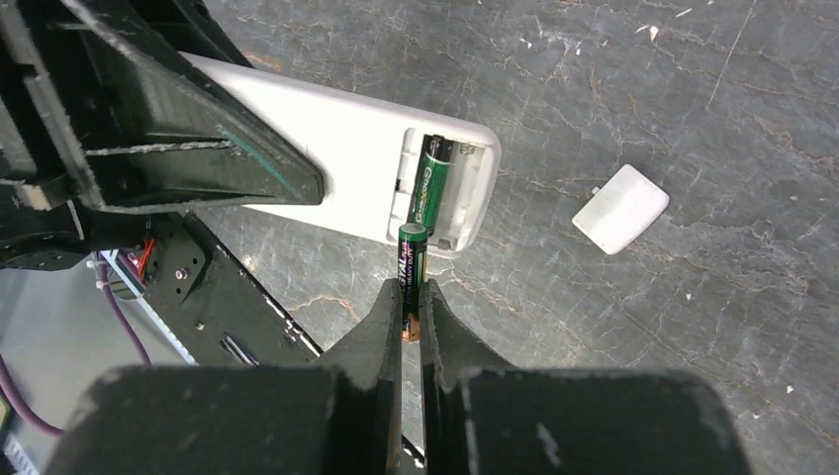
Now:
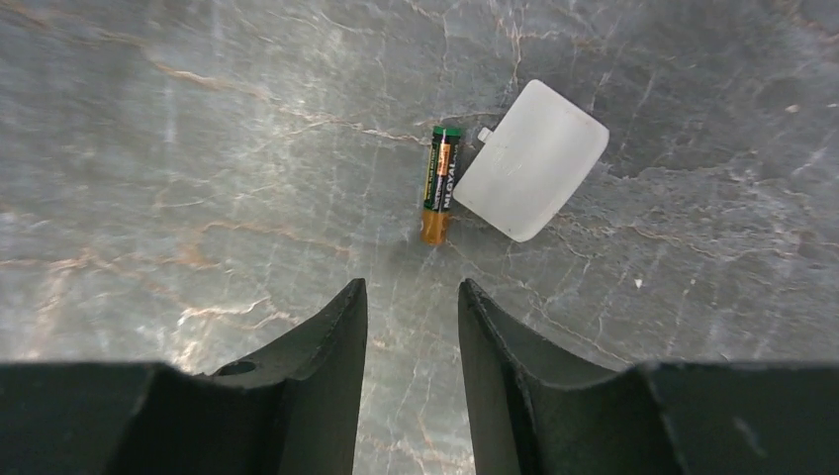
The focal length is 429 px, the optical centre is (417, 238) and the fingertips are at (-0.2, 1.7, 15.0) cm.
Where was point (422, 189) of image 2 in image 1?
[557, 217]
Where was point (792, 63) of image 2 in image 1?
[790, 172]
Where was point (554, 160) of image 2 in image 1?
[633, 208]
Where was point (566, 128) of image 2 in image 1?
[641, 191]
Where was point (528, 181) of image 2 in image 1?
[617, 218]
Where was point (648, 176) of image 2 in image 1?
[696, 227]
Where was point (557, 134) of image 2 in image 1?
[636, 194]
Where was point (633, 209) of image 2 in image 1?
[686, 246]
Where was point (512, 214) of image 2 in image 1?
[606, 236]
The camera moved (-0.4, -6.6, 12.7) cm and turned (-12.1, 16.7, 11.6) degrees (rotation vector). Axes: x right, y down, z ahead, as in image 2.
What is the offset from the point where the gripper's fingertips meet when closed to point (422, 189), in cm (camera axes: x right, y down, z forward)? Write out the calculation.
Match in image 1: (557, 217)
Lens distortion: small
Without the rotation = (557, 217) rotated by (12.1, -16.7, -11.6) degrees = (414, 112)
Disparity in y = 112 - 189 = -77 px
Pixels from centre = 112 - 238 = -126 px
Depth = (focal length * move down - pixels from centre * move ahead) / disparity = (429 * (-6.6) - (-126) * 12.7) / (-77) = (-2831.4 - (-1600.2)) / (-77) = -1231.2 / (-77) = 16.0 cm
Right of the camera = (x - centre x) * depth / focal length = (422 - 417) * 16.0 / 429 = 0.2 cm
Down from the camera = (y - centre y) * depth / focal length = (189 - 238) * 16.0 / 429 = -1.8 cm
From the fingertips = (right, down, depth) - fingertips = (0.2, -1.8, 16.0) - (-0.2, 1.7, 15.0) = (0.4, -3.5, 1.0) cm
Is that point where the fingertips would close? no
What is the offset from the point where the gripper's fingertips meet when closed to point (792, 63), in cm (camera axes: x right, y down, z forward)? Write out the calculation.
Match in image 1: (790, 172)
Lens distortion: small
Without the rotation = (790, 172) rotated by (12.1, -16.7, -11.6) degrees = (602, 40)
Disparity in x = 602 - 792 = -190 px
Pixels from centre = 602 - 417 = 185 px
Depth = (focal length * move right - pixels from centre * move ahead) / disparity = (429 * (-0.4) - 185 * 12.7) / (-190) = (-171.6 - 2349.5) / (-190) = -2521.1 / (-190) = 13.3 cm
Right of the camera = (x - centre x) * depth / focal length = (792 - 417) * 13.3 / 429 = 11.6 cm
Down from the camera = (y - centre y) * depth / focal length = (63 - 238) * 13.3 / 429 = -5.4 cm
From the fingertips = (right, down, depth) - fingertips = (11.6, -5.4, 13.3) - (-0.2, 1.7, 15.0) = (11.8, -7.1, -1.7) cm
Is that point where the fingertips would close? no
